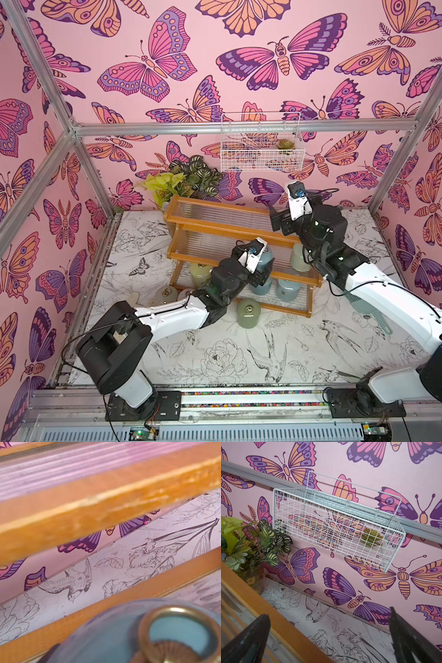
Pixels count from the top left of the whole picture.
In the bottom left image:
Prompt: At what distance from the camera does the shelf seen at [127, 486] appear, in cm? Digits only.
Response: 5.6

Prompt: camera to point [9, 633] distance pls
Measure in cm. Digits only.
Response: 44.2

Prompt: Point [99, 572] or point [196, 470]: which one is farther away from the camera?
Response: point [99, 572]

